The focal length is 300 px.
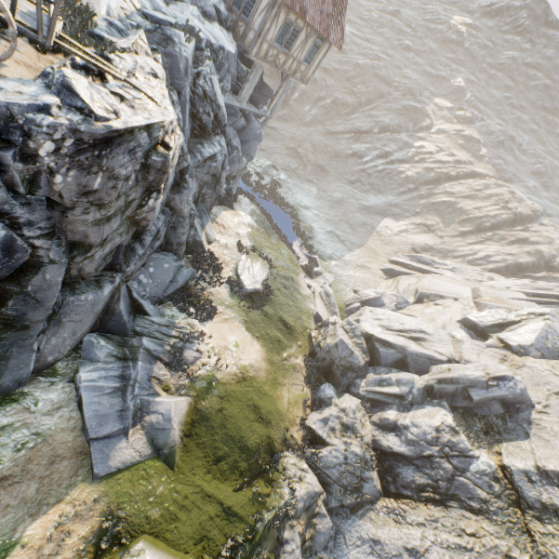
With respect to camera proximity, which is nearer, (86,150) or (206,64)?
(86,150)

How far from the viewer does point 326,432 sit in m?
13.7

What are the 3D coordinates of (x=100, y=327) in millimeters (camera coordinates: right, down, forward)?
(-5852, 1580, 9634)

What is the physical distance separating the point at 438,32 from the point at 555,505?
93332 millimetres

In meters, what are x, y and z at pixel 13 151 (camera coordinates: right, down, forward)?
(-4.07, -1.96, 4.43)

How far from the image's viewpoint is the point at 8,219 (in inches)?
198

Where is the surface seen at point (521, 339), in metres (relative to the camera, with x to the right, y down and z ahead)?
(14.46, 3.56, 18.20)

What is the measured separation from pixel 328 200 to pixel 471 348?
21.9 metres

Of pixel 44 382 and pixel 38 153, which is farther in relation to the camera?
pixel 44 382

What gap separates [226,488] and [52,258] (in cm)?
879

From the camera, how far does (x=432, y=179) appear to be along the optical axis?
41.9 m

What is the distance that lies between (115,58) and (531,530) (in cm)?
1891

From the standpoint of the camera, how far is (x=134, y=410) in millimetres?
9074

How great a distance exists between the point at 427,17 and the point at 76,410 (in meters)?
102

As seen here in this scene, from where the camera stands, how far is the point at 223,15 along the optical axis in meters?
16.4

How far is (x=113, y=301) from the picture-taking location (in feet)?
30.4

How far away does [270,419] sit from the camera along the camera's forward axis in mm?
12453

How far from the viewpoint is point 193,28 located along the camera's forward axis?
12.3m

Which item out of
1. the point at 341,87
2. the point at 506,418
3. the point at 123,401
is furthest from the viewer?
the point at 341,87

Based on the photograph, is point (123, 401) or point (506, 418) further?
point (506, 418)

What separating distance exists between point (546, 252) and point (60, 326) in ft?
159

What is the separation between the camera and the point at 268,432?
1207cm

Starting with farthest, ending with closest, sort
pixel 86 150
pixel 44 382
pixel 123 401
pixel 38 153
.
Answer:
pixel 123 401 → pixel 44 382 → pixel 86 150 → pixel 38 153
